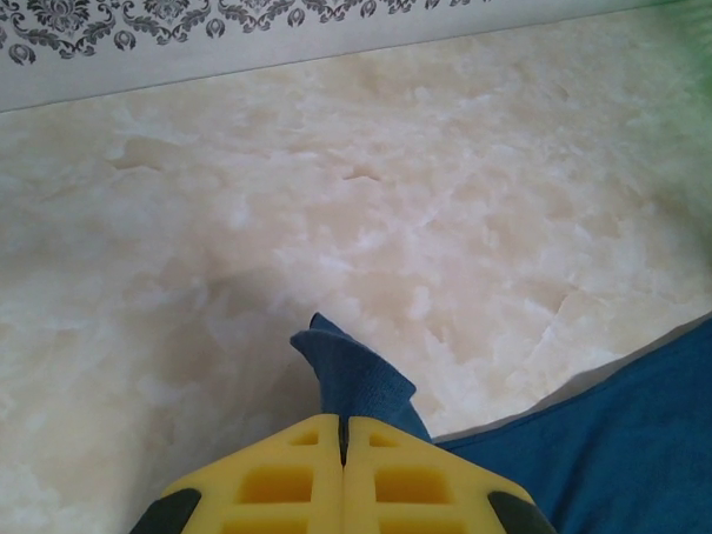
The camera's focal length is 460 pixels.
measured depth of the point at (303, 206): 32.6 centimetres
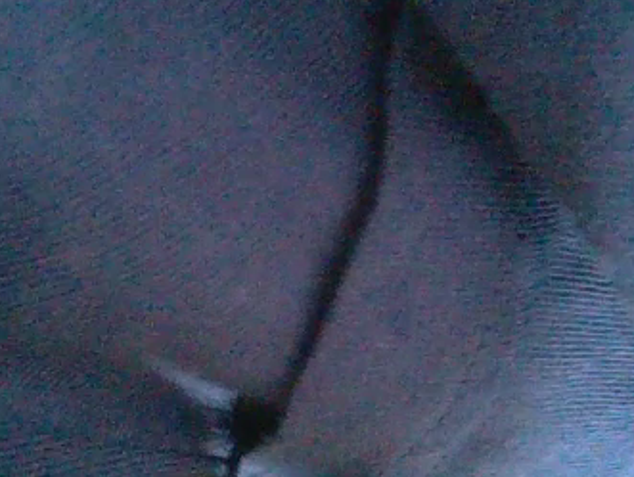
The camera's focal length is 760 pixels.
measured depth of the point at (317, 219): 7.7 centimetres
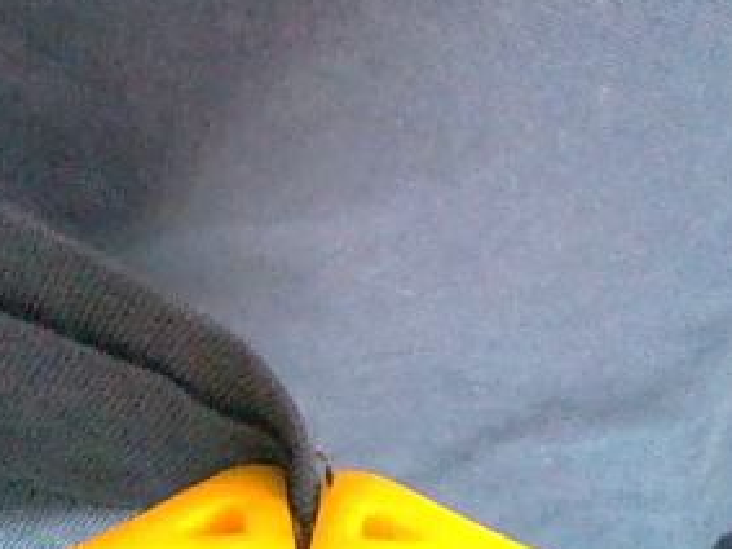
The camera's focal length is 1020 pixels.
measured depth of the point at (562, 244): 16.7 centimetres
